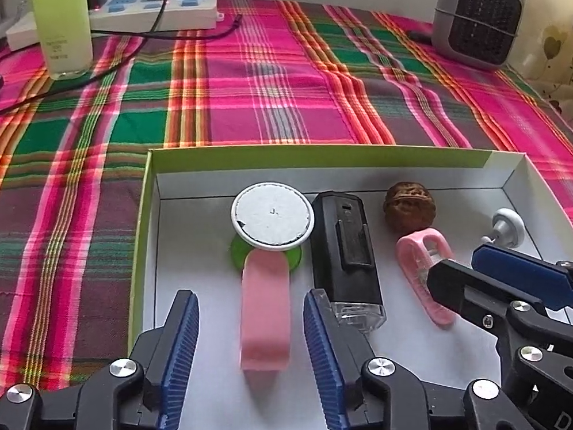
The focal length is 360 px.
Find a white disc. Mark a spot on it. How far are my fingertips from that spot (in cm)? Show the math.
Where the fingertips would meet: at (249, 302), depth: about 13.1 cm
White disc: at (272, 215), depth: about 14.5 cm
Forward = object depth - fingertip depth = 14.5 - 13.1 = 1.4 cm
Right of the fingertips: about 1.0 cm
Down from the fingertips: about -3.2 cm
Straight-line distance = sqrt(forward^2 + right^2 + down^2) = sqrt(1.4^2 + 1.0^2 + (-3.2)^2) = 3.6 cm
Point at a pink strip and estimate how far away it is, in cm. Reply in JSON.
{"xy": [266, 319], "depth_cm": 12.5}
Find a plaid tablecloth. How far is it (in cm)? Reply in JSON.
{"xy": [250, 88], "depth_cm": 26.7}
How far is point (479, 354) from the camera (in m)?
0.138
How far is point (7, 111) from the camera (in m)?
0.238
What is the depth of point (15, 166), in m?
0.201
